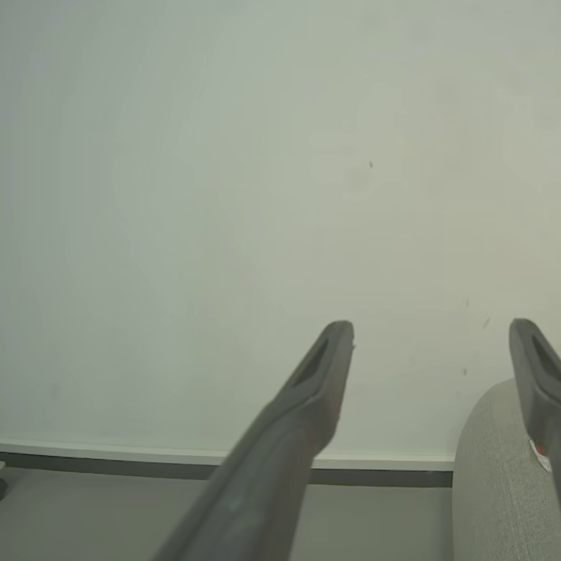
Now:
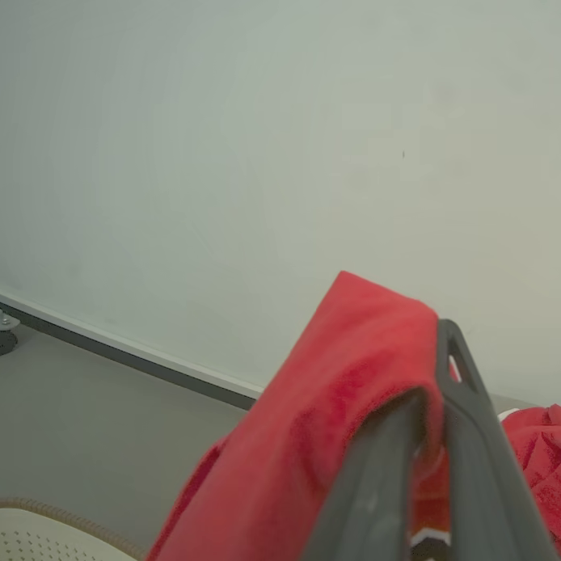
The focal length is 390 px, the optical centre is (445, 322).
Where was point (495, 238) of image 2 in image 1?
[438, 222]
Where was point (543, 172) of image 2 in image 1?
[462, 144]
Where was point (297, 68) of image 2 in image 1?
[184, 117]
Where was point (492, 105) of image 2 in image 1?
[393, 95]
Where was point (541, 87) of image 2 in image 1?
[433, 65]
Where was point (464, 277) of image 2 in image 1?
[421, 272]
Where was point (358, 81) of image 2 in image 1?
[252, 111]
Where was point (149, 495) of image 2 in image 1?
out of view
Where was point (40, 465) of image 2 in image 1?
out of view
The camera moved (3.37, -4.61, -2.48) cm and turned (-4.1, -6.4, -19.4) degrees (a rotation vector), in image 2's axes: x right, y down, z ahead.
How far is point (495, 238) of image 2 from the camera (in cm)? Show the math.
Same point in image 1: (438, 222)
Lens distortion: small
Without the rotation = (438, 222) rotated by (4.1, 6.4, 19.4) degrees = (521, 202)
Disparity in y = 202 − 238 = -36 px
Pixels from centre = 202 − 322 = -120 px
Depth = (focal length × move down − pixels from centre × move ahead) ÷ disparity = (390 × (-4.61) − (-120) × (-2.48)) ÷ (-36) = (-1797.9 − 297.6) ÷ (-36) = -2095.5 ÷ (-36) = 58.2 cm
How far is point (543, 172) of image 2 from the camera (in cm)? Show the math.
Same point in image 1: (462, 144)
Lens distortion: small
Without the rotation = (462, 144) rotated by (4.1, 6.4, 19.4) degrees = (573, 130)
Disparity in y = 130 − 172 = -42 px
Pixels from centre = 130 − 322 = -192 px
Depth = (focal length × move down − pixels from centre × move ahead) ÷ disparity = (390 × (-4.61) − (-192) × (-2.48)) ÷ (-42) = (-1797.9 − 476.16) ÷ (-42) = -2274.06 ÷ (-42) = 54.1 cm
